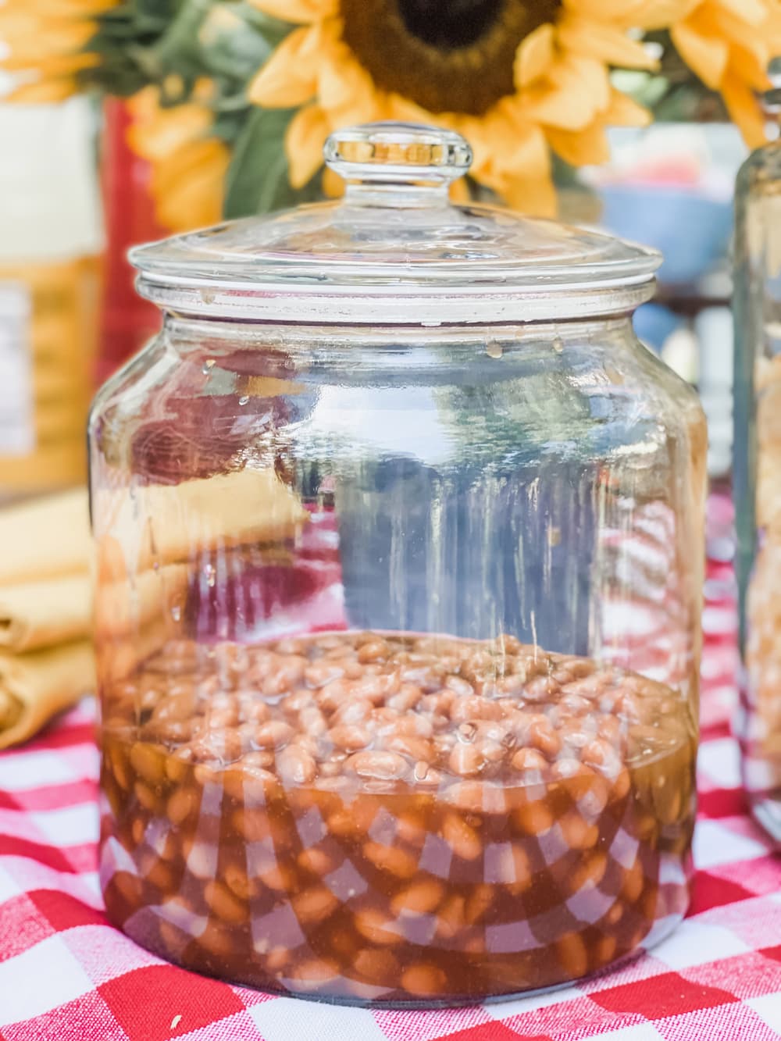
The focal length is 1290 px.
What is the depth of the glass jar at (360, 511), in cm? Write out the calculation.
Opposite edges: (394, 123), (394, 1004)
Physical span ≈ 32.8 cm
Span in the image = 1004 − 123 = 881 px
Depth = focal length × physical span / span in the image = 1290 × 32.8 / 881 = 48.0 cm
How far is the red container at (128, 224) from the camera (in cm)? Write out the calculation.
Opposite edges: (118, 98), (116, 369)
Physical span ≈ 22.2 cm
Span in the image = √((118 − 116)² + (369 − 98)²) = 271 px
Depth = focal length × physical span / span in the image = 1290 × 22.2 / 271 = 105.7 cm
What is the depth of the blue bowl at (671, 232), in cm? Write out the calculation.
Opposite edges: (602, 220), (733, 220)
Physical span ≈ 10.4 cm
Span in the image = 733 − 602 = 131 px
Depth = focal length × physical span / span in the image = 1290 × 10.4 / 131 = 102.4 cm
